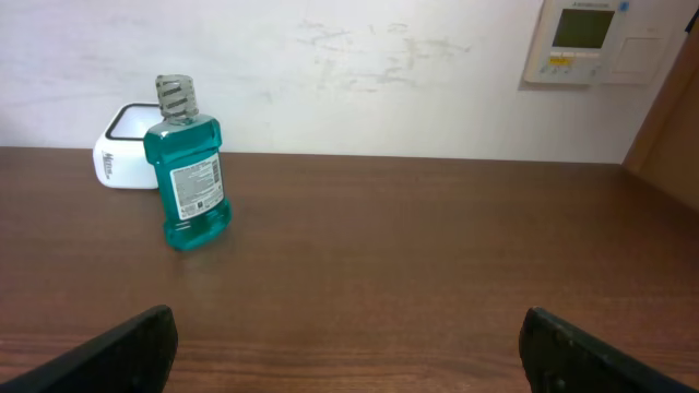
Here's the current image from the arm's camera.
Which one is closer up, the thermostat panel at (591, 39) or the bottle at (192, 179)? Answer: The bottle.
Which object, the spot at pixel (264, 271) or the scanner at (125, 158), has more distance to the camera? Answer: The scanner at (125, 158).
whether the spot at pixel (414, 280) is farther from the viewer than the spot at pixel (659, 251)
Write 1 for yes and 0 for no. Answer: 0
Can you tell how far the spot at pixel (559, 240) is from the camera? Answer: 43.7 centimeters.
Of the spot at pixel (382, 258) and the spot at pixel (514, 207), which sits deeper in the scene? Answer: The spot at pixel (514, 207).
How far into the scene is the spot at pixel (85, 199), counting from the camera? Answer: 46.3 centimeters.
